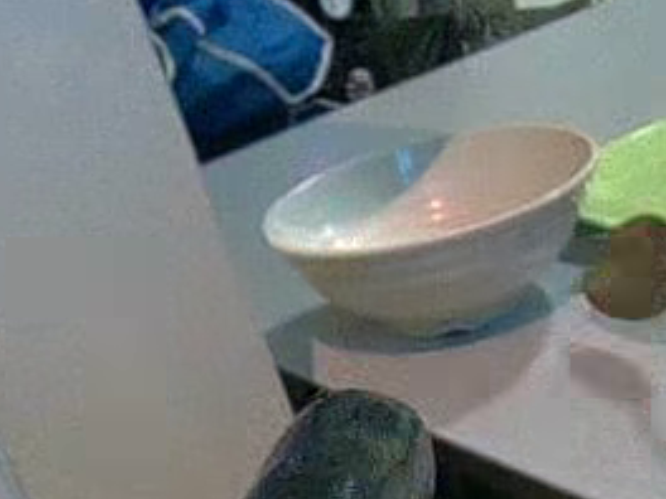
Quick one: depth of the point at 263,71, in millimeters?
999 millimeters
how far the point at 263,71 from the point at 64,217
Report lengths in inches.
28.0 inches
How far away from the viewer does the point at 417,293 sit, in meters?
0.421 meters
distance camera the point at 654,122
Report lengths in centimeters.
66.2 centimeters
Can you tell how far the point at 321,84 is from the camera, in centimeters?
105.6 centimeters
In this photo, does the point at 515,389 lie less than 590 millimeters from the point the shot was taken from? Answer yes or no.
yes
